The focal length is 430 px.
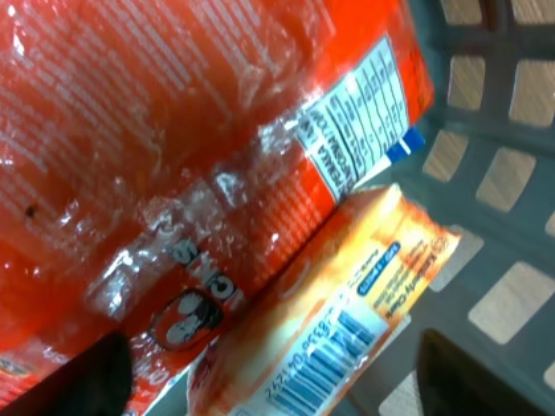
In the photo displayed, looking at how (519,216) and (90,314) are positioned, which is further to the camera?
(519,216)

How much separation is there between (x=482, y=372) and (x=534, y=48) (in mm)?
87

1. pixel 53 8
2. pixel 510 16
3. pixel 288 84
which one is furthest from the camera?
pixel 510 16

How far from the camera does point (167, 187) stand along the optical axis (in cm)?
8.8

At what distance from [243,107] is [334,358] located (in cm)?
5.7

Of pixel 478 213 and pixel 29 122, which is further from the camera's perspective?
pixel 478 213

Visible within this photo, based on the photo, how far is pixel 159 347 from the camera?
0.10 meters

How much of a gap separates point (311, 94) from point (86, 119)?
45 mm

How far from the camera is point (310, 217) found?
0.341 ft

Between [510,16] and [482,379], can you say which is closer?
[482,379]

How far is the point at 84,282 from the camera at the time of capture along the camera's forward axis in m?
0.09

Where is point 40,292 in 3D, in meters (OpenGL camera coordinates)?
(-0.046, -0.016, -0.083)

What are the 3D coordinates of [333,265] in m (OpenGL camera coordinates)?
(0.012, -0.013, -0.095)

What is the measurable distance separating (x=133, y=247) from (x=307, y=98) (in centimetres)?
4.8

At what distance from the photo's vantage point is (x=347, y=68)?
0.09 meters

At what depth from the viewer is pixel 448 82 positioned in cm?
14.1

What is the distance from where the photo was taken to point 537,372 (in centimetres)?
10.3

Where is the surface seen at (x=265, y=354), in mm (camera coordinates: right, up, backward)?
(-3, -32, -93)

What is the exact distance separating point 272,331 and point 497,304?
0.06 m

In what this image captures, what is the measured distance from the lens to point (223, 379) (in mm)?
97

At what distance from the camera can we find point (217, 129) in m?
0.09

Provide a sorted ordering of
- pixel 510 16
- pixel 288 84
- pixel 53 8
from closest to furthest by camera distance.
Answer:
pixel 53 8, pixel 288 84, pixel 510 16

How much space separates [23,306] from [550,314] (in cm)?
12.0
